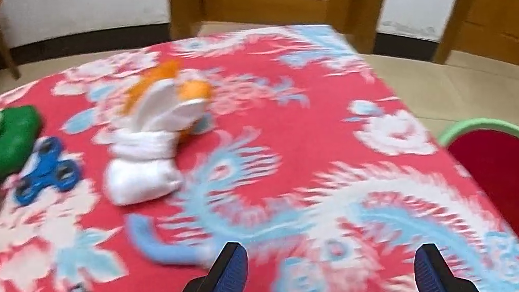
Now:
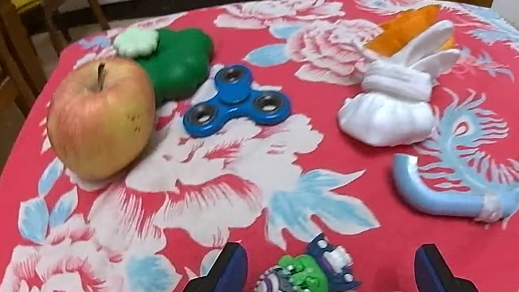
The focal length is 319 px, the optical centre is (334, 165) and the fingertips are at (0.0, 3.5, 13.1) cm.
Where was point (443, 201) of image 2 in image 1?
[165, 253]
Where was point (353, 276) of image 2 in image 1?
out of view
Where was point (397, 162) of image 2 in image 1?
[130, 220]
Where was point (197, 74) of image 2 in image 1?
[23, 151]
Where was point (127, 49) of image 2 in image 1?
out of view
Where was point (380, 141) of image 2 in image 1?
[126, 201]
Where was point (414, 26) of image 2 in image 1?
[145, 90]
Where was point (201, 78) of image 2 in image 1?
[27, 153]
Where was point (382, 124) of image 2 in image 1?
[120, 186]
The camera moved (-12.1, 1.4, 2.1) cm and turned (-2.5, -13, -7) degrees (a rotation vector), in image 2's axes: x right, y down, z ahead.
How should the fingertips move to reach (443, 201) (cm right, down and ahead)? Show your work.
Match in image 1: (165, 253)
Lens distortion: too large to triangulate
Depth ~ 16.0 cm
Right of the camera ~ 5.8 cm
Down from the camera ~ 1.9 cm
Offset = (right, down, depth) - fingertips = (5.8, 1.9, 16.0) - (0.0, 3.5, 13.1) = (5.8, -1.6, 2.9) cm
Between the fingers? no
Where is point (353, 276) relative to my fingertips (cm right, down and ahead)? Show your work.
Match in image 1: out of view, so can't triangulate
Depth ~ 13.9 cm
Right of the camera ~ 0.9 cm
Down from the camera ~ 5.0 cm
Offset = (right, down, depth) - fingertips = (0.9, 5.0, 13.9) - (0.0, 3.5, 13.1) = (0.9, 1.5, 0.8) cm
Between the fingers? maybe
